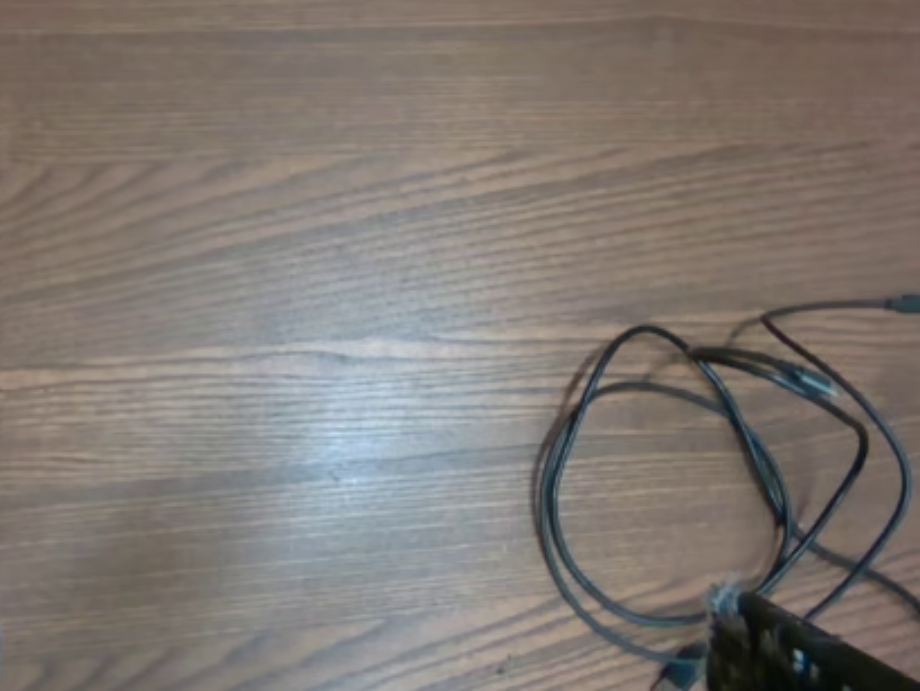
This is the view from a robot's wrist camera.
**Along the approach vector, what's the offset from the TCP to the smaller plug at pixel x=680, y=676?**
about 0.236 meters

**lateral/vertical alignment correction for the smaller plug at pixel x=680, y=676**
right by 0.188 meters and down by 0.285 meters

